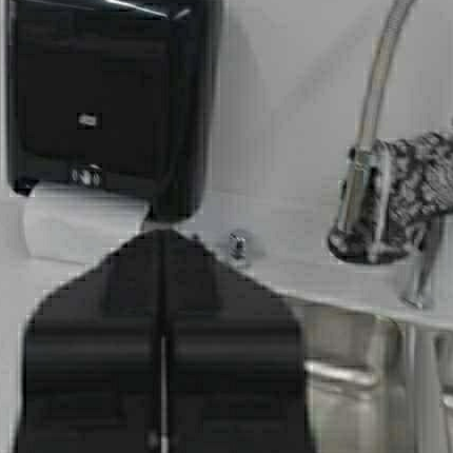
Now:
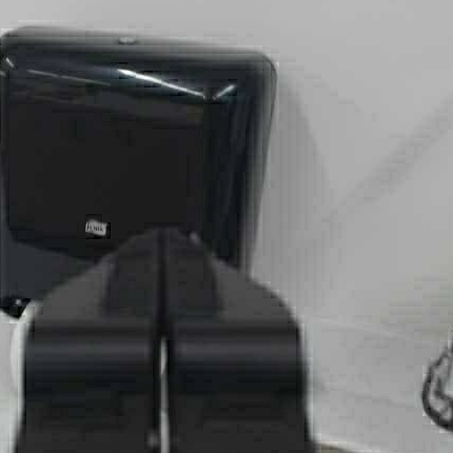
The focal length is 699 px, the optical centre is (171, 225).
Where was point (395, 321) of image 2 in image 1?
[320, 199]
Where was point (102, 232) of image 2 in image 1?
[93, 123]
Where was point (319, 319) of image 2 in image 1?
[262, 200]
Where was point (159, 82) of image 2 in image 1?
[134, 7]
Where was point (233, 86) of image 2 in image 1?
[189, 10]
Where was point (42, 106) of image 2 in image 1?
[45, 27]
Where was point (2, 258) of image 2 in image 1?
[15, 149]
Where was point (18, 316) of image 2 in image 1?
[27, 194]
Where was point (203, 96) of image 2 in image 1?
[168, 17]
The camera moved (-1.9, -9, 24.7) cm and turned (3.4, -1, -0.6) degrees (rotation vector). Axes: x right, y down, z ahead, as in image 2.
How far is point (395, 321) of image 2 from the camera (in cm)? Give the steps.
In image 1: (320, 199)
Lens distortion: small
With the camera's turn undone = (320, 199) rotated by (-3.4, 1, 0.6) degrees = (333, 242)
Parallax in y = 242 - 321 = -79 px
Pixels from centre = 242 - 225 = 17 px
Depth = (focal length * move down - pixels from centre * move ahead) / parallax = (699 * (-9) - 17 * 24.7) / (-79) = (-6291 - 419.9) / (-79) = -6710.9 / (-79) = 84.9 cm
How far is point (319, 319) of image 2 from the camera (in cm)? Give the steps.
In image 1: (262, 200)
Lens distortion: small
With the camera's turn undone = (262, 200) rotated by (-3.4, 1, 0.6) degrees = (274, 243)
Parallax in y = 243 - 319 = -76 px
Pixels from centre = 243 - 225 = 18 px
Depth = (focal length * move down - pixels from centre * move ahead) / parallax = (699 * (-9) - 18 * 24.7) / (-76) = (-6291 - 444.6) / (-76) = -6735.6 / (-76) = 88.6 cm
